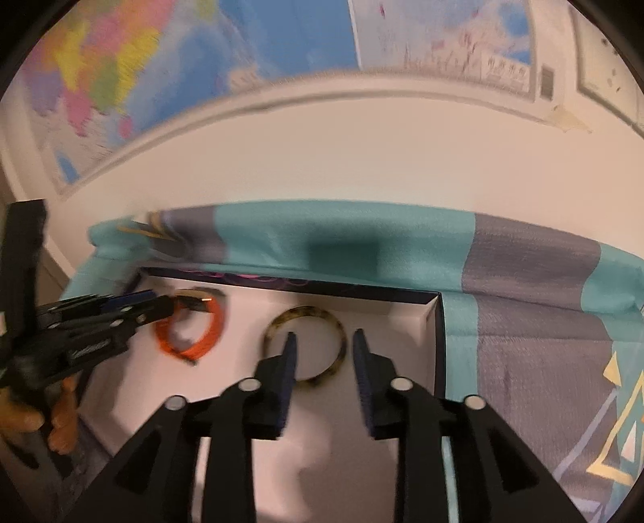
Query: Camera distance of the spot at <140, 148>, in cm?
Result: 20.5 cm
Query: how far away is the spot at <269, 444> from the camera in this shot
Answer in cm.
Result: 12.6 cm
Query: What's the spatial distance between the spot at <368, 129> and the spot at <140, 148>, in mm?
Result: 263 mm
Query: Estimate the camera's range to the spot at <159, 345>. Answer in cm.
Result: 16.5 cm
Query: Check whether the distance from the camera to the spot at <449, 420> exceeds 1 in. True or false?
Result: true
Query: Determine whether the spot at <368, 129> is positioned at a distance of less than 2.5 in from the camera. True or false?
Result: false
